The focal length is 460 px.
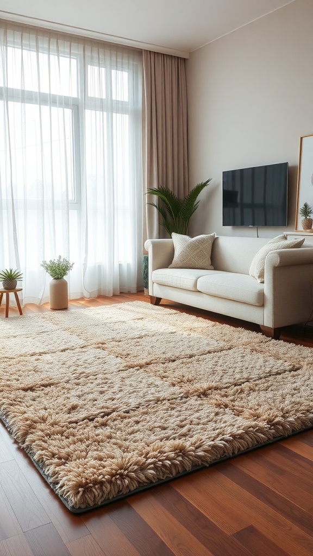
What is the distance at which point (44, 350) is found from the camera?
305 cm

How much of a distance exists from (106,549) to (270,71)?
454 cm

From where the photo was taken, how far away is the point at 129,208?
18.4 feet

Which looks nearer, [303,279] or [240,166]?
[303,279]

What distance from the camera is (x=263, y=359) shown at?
2.80m

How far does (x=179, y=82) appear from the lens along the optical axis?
5734 mm

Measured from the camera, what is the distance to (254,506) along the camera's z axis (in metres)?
1.45

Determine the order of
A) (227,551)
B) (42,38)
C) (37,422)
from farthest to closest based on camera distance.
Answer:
(42,38), (37,422), (227,551)

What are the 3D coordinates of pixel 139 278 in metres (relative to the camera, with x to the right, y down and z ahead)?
(-0.21, 0.00, 5.78)

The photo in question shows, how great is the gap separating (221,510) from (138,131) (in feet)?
16.0

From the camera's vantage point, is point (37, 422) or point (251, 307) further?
point (251, 307)

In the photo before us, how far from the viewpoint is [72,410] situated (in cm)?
207

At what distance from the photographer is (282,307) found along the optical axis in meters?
3.33

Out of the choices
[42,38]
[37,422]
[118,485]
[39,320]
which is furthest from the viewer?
[42,38]

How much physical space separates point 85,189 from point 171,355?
114 inches

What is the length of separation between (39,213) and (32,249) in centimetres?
40

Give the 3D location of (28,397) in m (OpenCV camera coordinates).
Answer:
(-0.62, 0.58, 2.22)

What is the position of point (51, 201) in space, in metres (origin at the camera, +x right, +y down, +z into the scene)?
(-1.14, -0.83, 4.99)

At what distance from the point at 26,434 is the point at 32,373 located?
732 millimetres

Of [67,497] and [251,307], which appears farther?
[251,307]

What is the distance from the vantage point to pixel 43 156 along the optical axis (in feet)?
16.1

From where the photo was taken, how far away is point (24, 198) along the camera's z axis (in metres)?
4.82

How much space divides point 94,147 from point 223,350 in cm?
320
